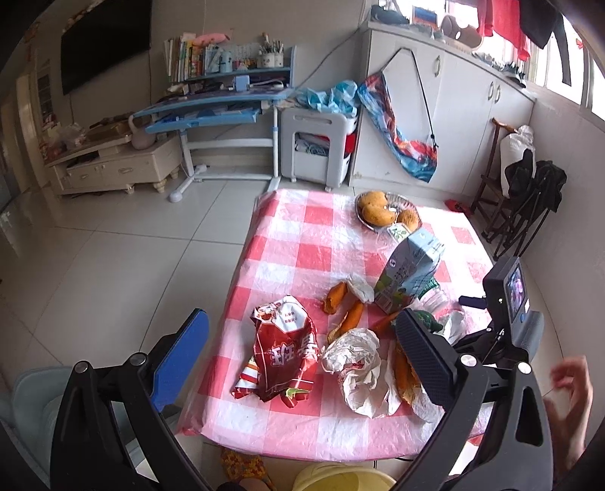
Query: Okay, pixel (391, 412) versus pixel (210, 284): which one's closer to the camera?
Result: pixel (391, 412)
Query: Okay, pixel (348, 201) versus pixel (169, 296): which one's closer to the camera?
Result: pixel (348, 201)
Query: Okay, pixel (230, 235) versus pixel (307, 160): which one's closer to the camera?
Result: pixel (230, 235)
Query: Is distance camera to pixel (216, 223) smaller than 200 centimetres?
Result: yes
